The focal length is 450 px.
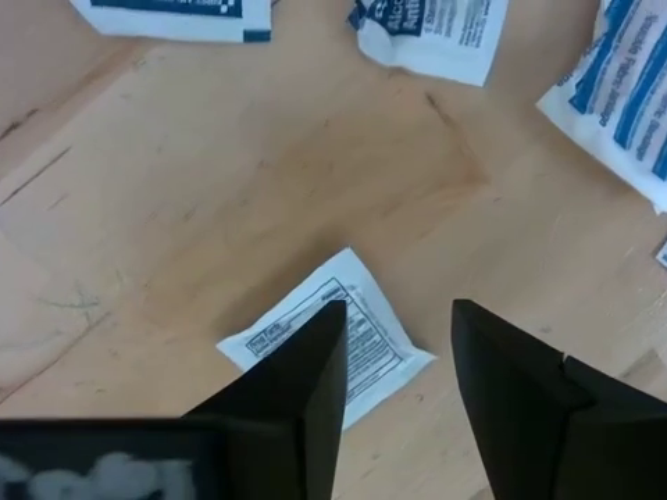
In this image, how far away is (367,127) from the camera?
13.1 cm

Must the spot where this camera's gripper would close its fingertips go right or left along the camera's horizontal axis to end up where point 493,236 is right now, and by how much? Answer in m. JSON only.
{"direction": "right", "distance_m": 0.032}

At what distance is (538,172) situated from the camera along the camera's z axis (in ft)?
0.45

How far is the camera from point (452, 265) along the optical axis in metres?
0.14

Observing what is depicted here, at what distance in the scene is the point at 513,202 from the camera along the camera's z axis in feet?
0.46

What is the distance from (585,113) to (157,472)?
134mm

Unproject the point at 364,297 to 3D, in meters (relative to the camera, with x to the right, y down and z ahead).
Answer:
(0.010, 0.015, 0.141)

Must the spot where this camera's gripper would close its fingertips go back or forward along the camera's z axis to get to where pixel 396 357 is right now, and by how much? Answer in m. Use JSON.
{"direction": "forward", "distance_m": 0.038}

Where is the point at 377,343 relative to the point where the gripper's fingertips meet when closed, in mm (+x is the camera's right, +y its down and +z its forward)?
(-5, 12, 36)

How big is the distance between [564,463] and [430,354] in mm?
89

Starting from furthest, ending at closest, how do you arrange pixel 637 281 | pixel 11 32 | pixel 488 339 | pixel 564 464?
pixel 637 281 > pixel 11 32 > pixel 488 339 > pixel 564 464

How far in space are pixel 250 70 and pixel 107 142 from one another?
44mm

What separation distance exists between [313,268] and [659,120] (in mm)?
114

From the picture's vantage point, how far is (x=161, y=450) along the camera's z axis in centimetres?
3.5

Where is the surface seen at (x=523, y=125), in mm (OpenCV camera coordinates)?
(58, -38, 134)

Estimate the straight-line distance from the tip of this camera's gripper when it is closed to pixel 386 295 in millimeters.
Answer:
34

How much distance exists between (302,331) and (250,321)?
0.06m

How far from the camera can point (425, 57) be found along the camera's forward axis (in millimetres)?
125

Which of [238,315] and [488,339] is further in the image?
[238,315]

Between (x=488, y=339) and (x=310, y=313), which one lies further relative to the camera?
(x=310, y=313)

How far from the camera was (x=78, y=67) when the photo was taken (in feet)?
0.41

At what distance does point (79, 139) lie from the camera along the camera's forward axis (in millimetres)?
127

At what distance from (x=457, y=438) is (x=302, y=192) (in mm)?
100

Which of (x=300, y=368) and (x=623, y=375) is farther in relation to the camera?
(x=623, y=375)

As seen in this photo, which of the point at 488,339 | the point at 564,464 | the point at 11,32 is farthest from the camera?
the point at 11,32

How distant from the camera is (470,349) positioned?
91 mm

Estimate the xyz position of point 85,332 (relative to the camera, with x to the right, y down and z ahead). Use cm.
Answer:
(-7.3, 2.4, 13.8)
